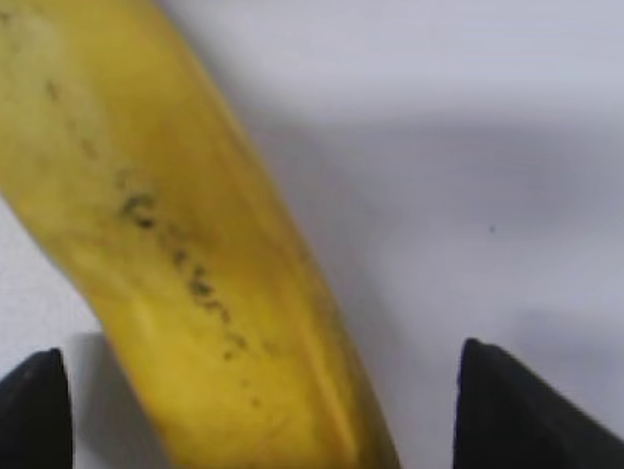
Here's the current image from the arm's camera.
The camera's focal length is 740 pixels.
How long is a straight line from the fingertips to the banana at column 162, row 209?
39 millimetres
